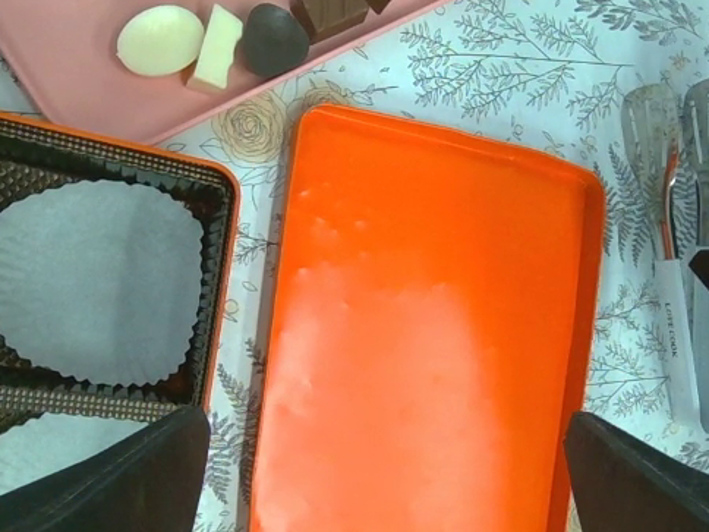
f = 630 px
required lateral move for the chocolate at pixel (328, 16) ... left
fingertip advance needed to reach the pink tray at pixel (52, 24) ... 20.4 cm
the orange tray at pixel (432, 327) distance along gripper axis ... 16.4 cm
the pink tray at pixel (52, 24) left-right relation to gripper ... left
